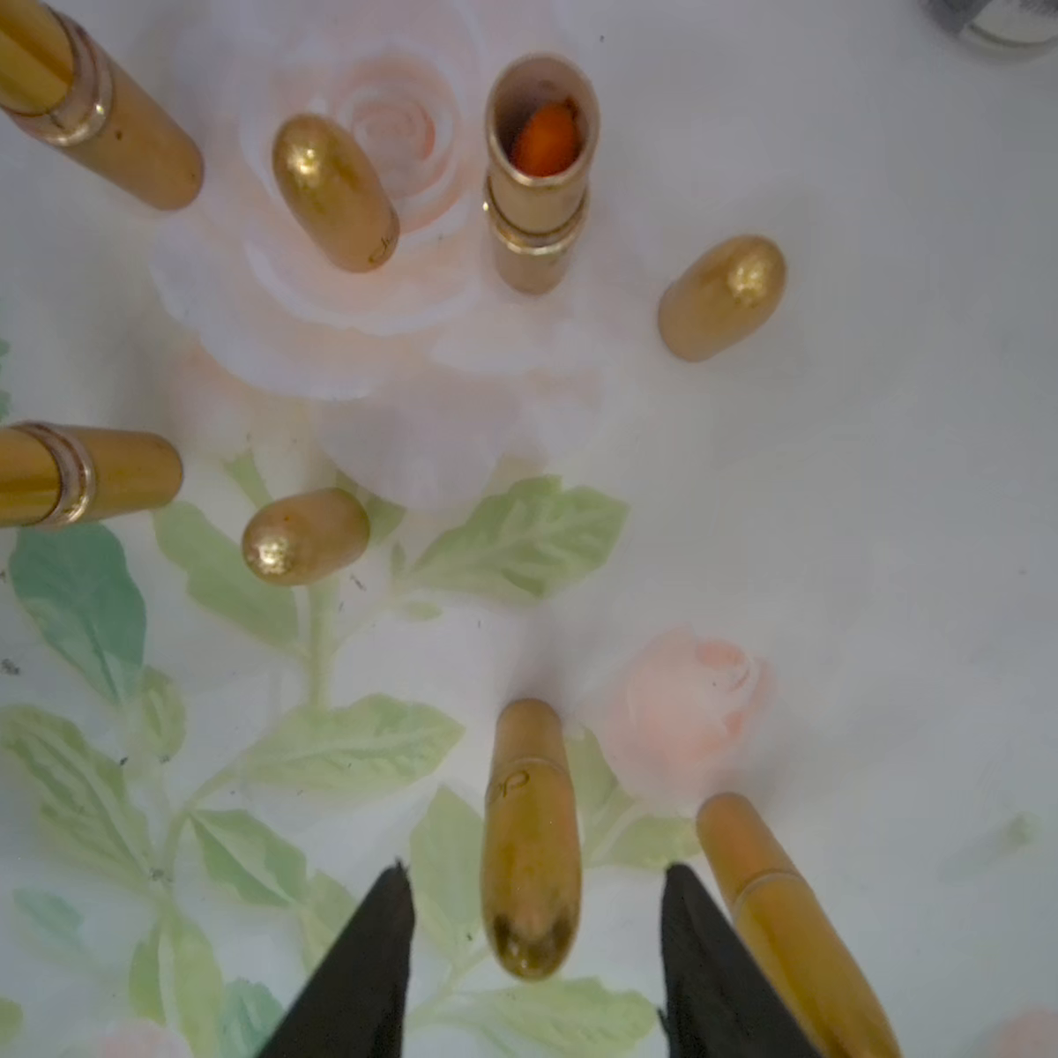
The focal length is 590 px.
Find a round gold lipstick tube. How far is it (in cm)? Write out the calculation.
Position in the image: (529, 853)
Opposite edges: (483, 839), (578, 839)
Size in pixels = 578 − 483 = 95 px
Physical size ≈ 1.8 cm
Depth = focal length × physical size / size in pixels = 590 × 1.8 / 95 = 11.2 cm
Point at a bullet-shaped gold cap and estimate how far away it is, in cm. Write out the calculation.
Position in the image: (723, 299)
Opposite edges: (696, 260), (749, 334)
Size in pixels = √((749 − 696)² + (334 − 260)²) = 91 px
Physical size ≈ 1.8 cm
Depth = focal length × physical size / size in pixels = 590 × 1.8 / 91 = 11.7 cm
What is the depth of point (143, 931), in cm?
17.1
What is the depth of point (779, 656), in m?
0.16
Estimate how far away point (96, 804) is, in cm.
16.4
